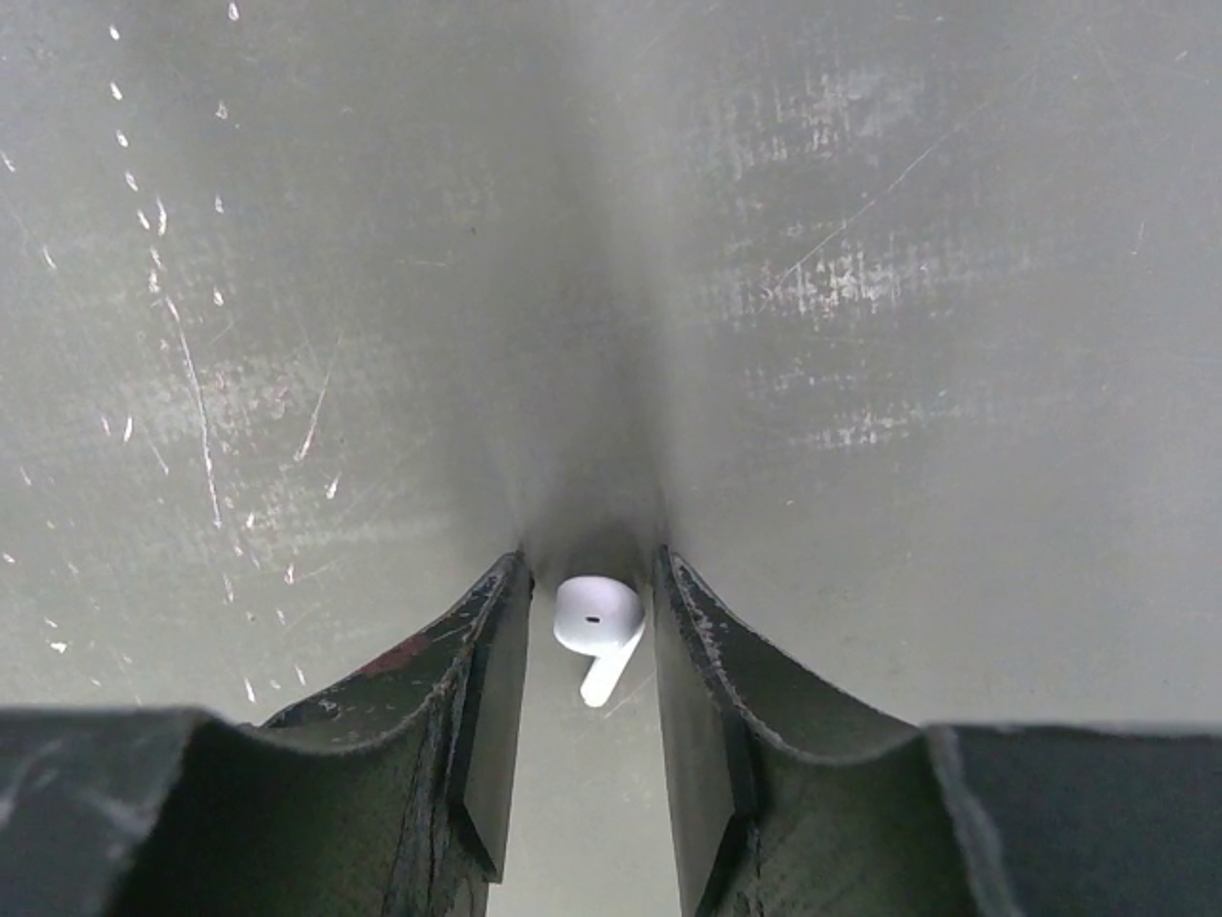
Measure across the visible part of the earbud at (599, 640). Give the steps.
Actual size ≈ 1.6 cm
Edges: (558, 640), (638, 640)
Apparent size = 638 − 558 = 80 px
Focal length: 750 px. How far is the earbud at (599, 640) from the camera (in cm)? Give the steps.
Depth = focal length × actual size / apparent size = 750 × 1.6 / 80 = 15.0 cm
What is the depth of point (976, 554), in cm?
14.8
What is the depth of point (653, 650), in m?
0.158
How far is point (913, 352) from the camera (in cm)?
13.3
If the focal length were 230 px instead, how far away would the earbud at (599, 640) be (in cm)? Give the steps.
Depth = focal length × actual size / apparent size = 230 × 1.6 / 80 = 4.6 cm
